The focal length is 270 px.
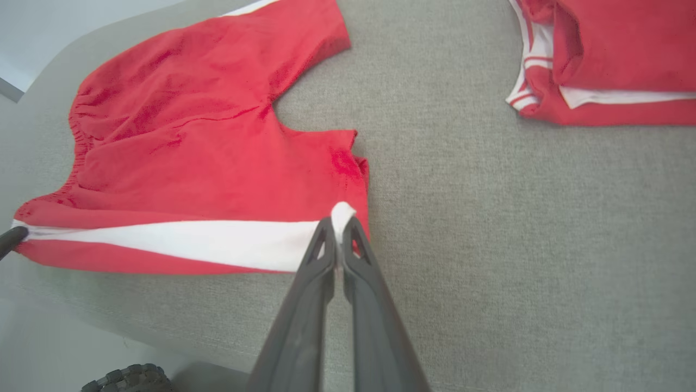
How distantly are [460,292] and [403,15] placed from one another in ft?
0.84

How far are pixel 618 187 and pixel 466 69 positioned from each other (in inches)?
5.27

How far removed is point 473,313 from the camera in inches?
6.35

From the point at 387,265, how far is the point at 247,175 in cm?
13.3

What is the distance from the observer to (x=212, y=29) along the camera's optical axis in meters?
0.28

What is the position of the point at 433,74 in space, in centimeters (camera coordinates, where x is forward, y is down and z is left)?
(21.5, -11.5, -6.9)

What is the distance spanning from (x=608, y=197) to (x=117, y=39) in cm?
59.8

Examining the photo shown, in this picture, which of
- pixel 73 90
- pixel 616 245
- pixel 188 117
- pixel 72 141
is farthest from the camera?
pixel 73 90

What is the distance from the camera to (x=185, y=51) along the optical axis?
279 mm

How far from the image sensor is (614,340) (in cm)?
14.2

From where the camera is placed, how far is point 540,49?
189 mm

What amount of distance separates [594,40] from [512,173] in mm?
91

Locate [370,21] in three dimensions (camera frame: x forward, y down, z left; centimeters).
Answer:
(25.9, -19.2, -2.1)

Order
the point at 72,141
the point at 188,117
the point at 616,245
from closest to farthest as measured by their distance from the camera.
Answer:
1. the point at 616,245
2. the point at 188,117
3. the point at 72,141

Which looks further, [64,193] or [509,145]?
[64,193]

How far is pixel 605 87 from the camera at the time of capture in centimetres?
16.3

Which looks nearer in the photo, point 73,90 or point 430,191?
point 430,191

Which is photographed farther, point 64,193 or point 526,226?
point 64,193

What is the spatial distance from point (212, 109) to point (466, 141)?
226 millimetres

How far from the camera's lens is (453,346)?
159mm

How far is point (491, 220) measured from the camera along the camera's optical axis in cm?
17.2

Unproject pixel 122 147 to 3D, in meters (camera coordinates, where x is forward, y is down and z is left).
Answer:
(0.248, -0.066, 0.216)

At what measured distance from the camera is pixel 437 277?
171mm
